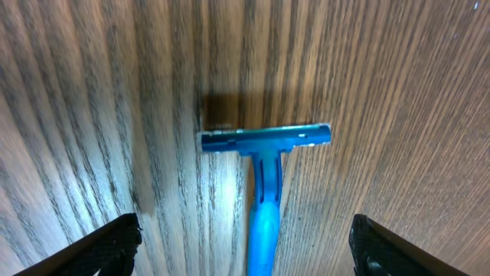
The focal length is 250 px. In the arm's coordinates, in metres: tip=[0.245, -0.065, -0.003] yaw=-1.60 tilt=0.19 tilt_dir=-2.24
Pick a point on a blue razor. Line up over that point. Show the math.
Blue razor: at (264, 154)
Spot straight below the gripper: (239, 203)
Gap right in the picture ~ 0.006 m
Gap up in the picture ~ 0.033 m
Picture right, in the arm's axes = (cos(yaw), sin(yaw)) = (cos(-1.60), sin(-1.60)) = (-0.029, -1.000)
Picture up, in the arm's axes = (-sin(yaw), cos(yaw)) = (1.000, -0.029)
Move = gap right * picture right + gap up * picture up = 0.006 * (-0.029, -1.000) + 0.033 * (1.000, -0.029) = (0.033, -0.007) m
New position = tip + move = (0.245, -0.065) + (0.033, -0.007) = (0.278, -0.072) m
Length of the move = sqrt(0.033**2 + (-0.007)**2) = 0.034 m
Lined up to begin with (within 0.02 m)? 0.034 >= 0.02, so no
